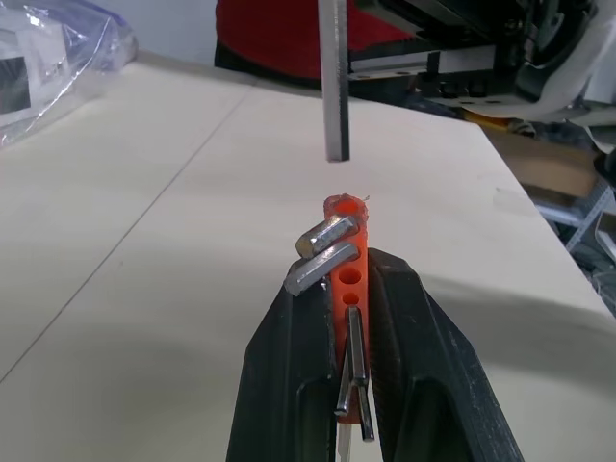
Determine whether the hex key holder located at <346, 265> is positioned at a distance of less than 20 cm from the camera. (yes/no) yes
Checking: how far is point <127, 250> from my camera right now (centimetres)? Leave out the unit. 25.8
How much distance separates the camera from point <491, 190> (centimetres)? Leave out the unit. 46.3
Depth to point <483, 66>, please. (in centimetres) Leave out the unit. 11.7
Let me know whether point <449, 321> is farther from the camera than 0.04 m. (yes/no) yes
